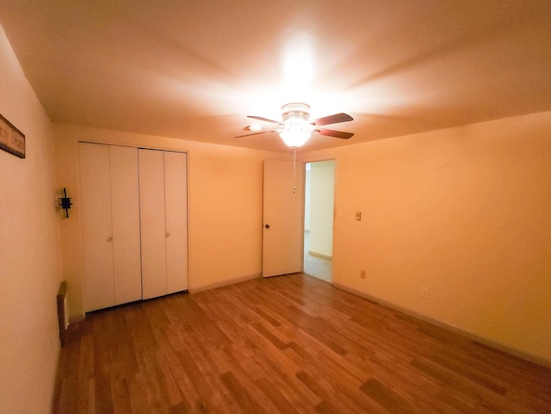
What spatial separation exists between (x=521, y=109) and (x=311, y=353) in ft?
9.14

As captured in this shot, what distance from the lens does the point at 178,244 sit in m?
3.26

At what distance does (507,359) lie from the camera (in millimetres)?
2110

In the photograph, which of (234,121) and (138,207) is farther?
(138,207)

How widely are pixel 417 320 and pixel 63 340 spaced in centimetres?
376

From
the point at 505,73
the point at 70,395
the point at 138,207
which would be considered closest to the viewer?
the point at 505,73

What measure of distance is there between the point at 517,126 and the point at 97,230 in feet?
14.7

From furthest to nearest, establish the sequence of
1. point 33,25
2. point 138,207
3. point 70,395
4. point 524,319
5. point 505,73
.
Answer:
point 138,207, point 524,319, point 70,395, point 505,73, point 33,25

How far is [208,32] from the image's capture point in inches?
40.7

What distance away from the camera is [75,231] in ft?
8.36

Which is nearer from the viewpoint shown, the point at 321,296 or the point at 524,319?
the point at 524,319

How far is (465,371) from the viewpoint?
194cm

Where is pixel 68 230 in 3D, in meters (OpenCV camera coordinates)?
(-2.31, 0.26, 2.52)

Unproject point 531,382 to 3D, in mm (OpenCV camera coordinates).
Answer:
(2046, 1409, 1843)

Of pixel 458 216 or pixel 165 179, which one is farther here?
pixel 165 179

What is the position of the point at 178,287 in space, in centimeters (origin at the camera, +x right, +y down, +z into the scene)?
(-140, 116, 329)

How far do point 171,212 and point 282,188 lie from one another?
1.84 meters

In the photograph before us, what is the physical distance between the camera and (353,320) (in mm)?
2693

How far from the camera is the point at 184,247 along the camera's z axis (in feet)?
10.8

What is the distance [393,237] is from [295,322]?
164 centimetres

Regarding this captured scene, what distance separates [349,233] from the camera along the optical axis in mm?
3497

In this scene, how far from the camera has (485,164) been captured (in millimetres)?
2292

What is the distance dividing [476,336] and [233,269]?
3097mm
